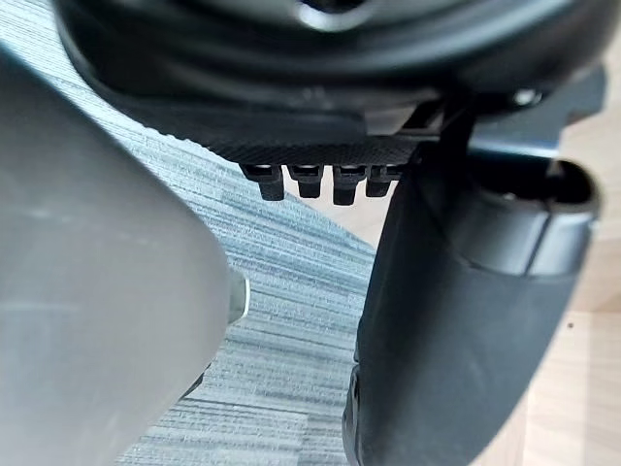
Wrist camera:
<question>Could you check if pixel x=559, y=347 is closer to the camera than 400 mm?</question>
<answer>no</answer>
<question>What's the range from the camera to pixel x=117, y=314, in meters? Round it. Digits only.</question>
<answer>0.07</answer>
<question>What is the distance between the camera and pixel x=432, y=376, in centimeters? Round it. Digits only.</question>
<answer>5</answer>
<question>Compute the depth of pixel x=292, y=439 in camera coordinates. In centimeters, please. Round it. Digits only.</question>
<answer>49</answer>
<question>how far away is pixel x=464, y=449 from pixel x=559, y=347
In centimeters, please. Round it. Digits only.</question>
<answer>70</answer>
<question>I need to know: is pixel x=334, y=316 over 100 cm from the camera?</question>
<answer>no</answer>
